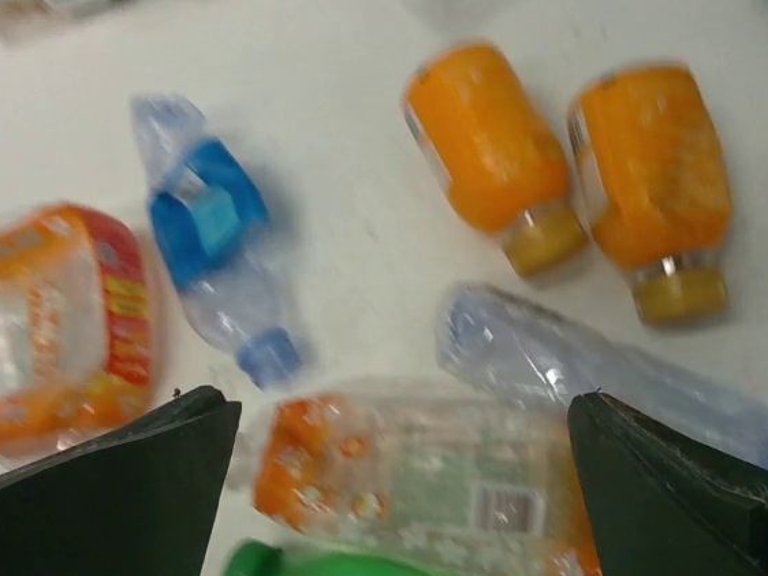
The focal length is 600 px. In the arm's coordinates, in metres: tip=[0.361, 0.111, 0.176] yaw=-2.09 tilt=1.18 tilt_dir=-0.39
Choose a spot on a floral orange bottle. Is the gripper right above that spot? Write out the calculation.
Floral orange bottle: pixel (495, 153)
Going straight down, the gripper lands at: (493, 444)
Gap right in the image ≈ 0.010 m
Gap up in the image ≈ 0.135 m
Image right, in the arm's axes = (cos(yaw), sin(yaw)) = (cos(-2.09), sin(-2.09)) = (-0.496, -0.868)
Image up, in the arm's axes = (-sin(yaw), cos(yaw)) = (0.868, -0.496)
Move = gap right × image right + gap up × image up = 0.010 × (-0.496, -0.868) + 0.135 × (0.868, -0.496) = (0.112, -0.076) m
Goal = tip + move = (0.361, 0.111) + (0.112, -0.076) = (0.473, 0.035) m
Length of the move = √(0.112² + (-0.076)²) = 0.135 m
Lined up (within 0.02 m)? 0.135 ≥ 0.02, so no
